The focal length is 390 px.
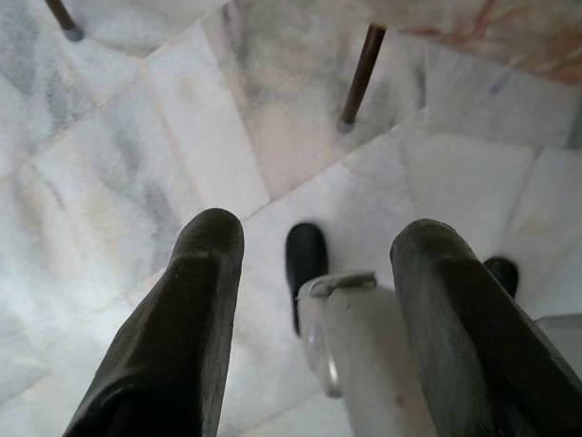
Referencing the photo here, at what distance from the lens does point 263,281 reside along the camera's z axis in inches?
25.32

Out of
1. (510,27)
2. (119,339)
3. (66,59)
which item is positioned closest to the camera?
(119,339)

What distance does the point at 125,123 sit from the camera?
632mm

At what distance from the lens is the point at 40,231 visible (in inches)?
25.35

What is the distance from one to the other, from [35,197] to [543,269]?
86.1 centimetres

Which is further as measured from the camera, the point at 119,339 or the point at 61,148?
the point at 61,148

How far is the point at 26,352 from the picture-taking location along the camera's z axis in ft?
2.15

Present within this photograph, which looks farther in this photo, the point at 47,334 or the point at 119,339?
the point at 47,334

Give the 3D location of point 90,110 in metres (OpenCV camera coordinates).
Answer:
(-0.331, -0.178, 0.631)

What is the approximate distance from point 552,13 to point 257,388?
0.63 metres

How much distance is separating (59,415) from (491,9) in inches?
32.98

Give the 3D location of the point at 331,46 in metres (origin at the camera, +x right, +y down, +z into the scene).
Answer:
(0.064, -0.278, 0.621)

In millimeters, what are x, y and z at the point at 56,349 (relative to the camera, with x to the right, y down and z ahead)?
(-400, 223, 655)

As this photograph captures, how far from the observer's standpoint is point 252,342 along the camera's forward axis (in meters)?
0.65

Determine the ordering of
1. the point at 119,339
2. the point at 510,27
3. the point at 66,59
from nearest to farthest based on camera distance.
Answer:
the point at 119,339 < the point at 510,27 < the point at 66,59

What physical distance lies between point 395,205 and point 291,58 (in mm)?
293

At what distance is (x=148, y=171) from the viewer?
63.8 cm

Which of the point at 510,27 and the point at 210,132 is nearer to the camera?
the point at 510,27

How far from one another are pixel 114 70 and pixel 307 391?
62.3 cm

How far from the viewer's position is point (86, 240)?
0.64m

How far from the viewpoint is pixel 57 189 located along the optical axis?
2.101ft

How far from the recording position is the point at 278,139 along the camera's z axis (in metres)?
0.63

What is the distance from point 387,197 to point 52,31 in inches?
23.86
